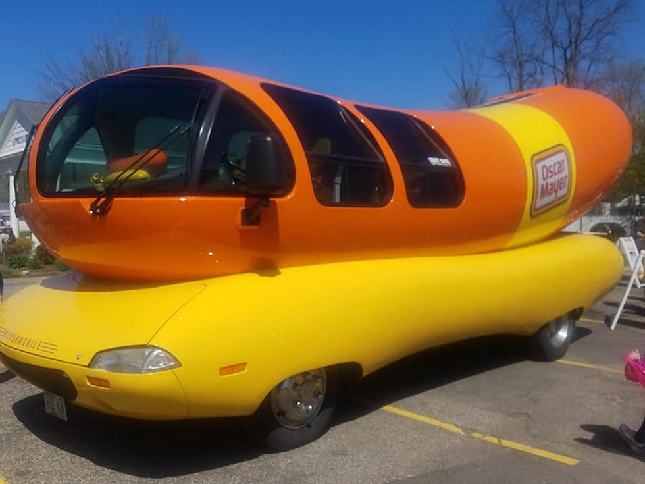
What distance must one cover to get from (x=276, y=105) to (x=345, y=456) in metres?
2.48

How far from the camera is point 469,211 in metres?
6.24

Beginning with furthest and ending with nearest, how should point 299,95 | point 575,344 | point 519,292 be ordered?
point 575,344 > point 519,292 > point 299,95

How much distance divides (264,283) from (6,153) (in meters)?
22.5

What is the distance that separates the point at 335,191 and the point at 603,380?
11.7 feet

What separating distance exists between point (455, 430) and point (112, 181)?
3.09m

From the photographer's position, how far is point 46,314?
15.3ft

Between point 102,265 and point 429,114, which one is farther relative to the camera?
point 429,114

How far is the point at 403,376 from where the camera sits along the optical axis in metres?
6.75

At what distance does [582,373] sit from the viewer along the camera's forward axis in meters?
6.98

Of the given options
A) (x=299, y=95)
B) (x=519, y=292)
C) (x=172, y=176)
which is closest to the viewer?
(x=172, y=176)

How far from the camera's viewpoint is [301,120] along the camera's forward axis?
5.01 metres

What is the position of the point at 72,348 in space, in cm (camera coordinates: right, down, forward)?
(-151, 64, 416)

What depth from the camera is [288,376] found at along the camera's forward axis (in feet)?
14.5

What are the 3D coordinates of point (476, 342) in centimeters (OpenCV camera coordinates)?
(184, 121, 824)

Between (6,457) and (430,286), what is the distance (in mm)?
3301

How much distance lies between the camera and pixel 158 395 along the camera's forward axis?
154 inches

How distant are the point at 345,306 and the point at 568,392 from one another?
2.72 m

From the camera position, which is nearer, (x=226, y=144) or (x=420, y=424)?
(x=226, y=144)

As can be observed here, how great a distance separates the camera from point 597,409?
5.79 metres

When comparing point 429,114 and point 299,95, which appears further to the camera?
point 429,114

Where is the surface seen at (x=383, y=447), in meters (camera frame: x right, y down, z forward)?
(0.43, 1.44, 4.83)

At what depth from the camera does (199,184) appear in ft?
14.1
